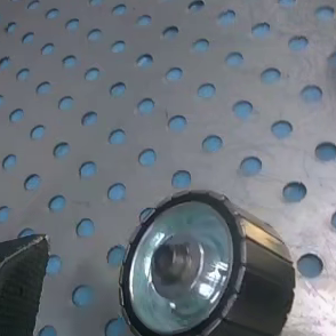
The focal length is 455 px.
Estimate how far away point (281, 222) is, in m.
0.124
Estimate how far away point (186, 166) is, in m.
0.141
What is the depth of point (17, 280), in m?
0.085
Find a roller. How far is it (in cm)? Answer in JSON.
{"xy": [206, 276], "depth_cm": 9.3}
